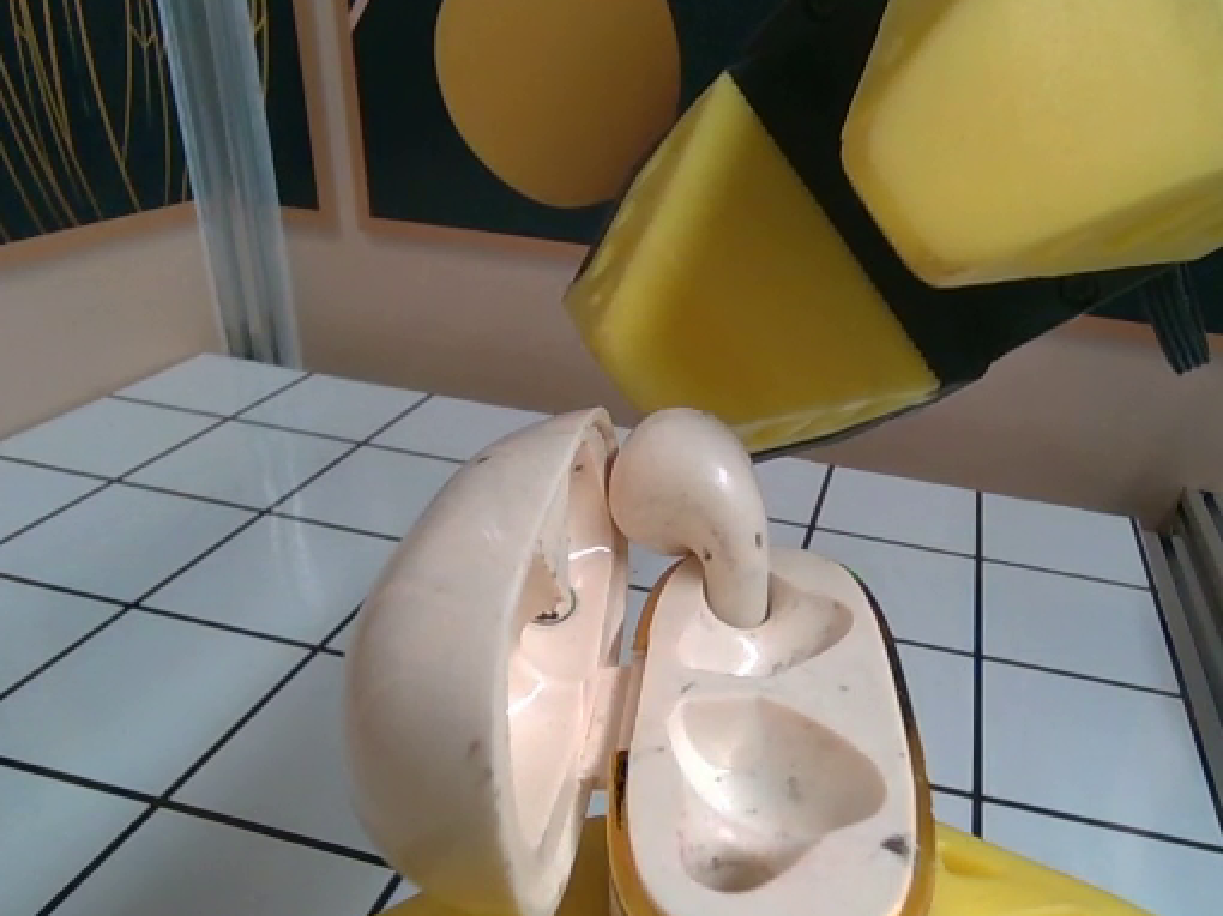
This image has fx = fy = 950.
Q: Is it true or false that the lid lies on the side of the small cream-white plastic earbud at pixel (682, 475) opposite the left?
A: false
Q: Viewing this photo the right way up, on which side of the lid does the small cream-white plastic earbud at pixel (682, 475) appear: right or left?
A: right
